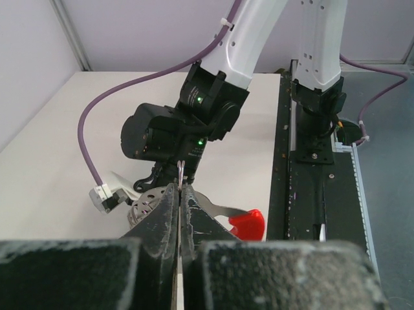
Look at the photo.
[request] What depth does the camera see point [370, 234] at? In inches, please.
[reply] 18.6 inches
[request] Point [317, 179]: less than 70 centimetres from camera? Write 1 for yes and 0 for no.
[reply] 1
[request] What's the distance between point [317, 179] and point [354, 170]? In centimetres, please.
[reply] 7.5 centimetres
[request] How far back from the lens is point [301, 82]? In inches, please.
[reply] 21.1 inches
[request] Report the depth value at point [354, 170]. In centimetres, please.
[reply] 56.3 centimetres
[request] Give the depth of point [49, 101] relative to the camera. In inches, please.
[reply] 33.6 inches
